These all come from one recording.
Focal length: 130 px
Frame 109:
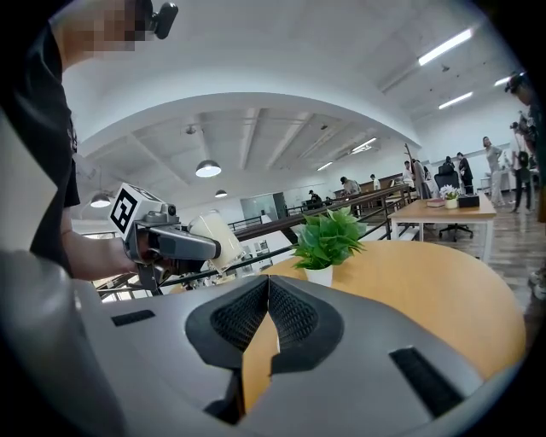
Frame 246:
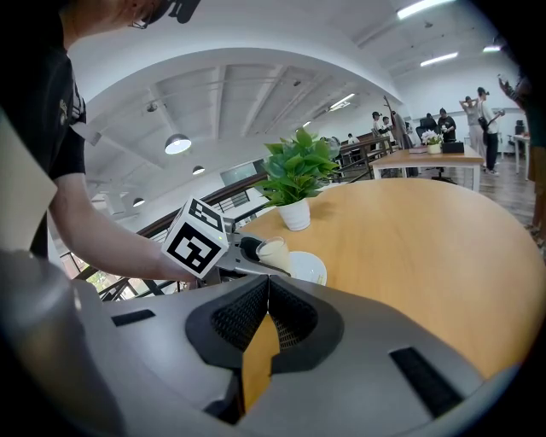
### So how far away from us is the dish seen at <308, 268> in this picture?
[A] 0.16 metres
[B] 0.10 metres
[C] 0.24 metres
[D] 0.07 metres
[C] 0.24 metres

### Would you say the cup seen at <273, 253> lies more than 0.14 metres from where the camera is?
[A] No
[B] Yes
[B] Yes

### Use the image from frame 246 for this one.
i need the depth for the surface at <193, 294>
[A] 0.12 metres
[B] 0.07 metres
[B] 0.07 metres

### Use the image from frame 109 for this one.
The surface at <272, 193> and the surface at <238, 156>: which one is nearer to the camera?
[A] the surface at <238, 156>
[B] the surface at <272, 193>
[A] the surface at <238, 156>

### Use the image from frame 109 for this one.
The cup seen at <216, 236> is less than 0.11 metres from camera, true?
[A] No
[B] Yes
[A] No

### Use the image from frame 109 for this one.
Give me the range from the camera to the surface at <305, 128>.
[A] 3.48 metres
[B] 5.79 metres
[A] 3.48 metres

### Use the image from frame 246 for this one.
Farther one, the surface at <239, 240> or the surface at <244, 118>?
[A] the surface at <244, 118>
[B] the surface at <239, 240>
[A] the surface at <244, 118>

